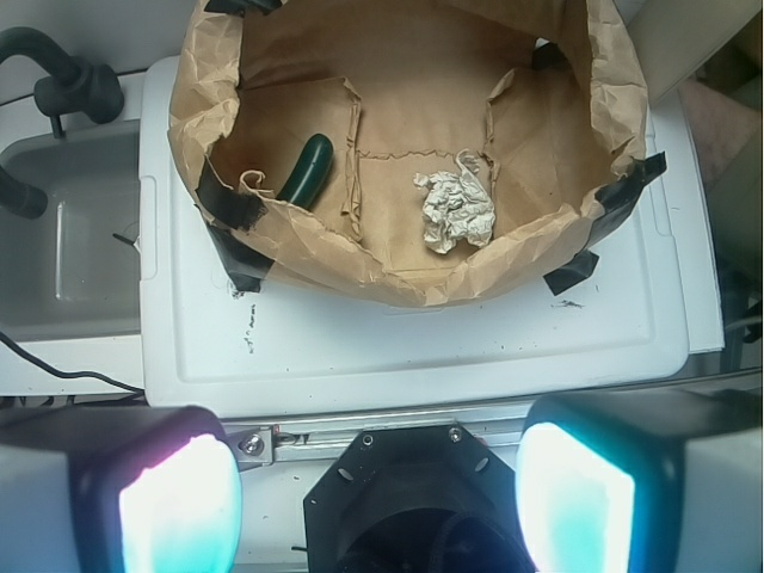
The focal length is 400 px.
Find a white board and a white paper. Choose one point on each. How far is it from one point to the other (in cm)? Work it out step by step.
White board: pixel (418, 346), depth ~ 29.1 cm
White paper: pixel (455, 209), depth ~ 26.8 cm
Offset across the image ~ 9.9 cm
Depth offset = 29.1 - 26.8 = 2.3 cm
Straight-line distance = sqrt(offset across the image**2 + depth offset**2) = sqrt(9.9**2 + 2.3**2) = 10.2 cm
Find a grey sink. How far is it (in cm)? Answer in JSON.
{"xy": [65, 228], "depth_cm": 39.3}
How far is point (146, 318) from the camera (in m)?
0.300
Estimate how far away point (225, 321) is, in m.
0.298
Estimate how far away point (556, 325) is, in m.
0.290
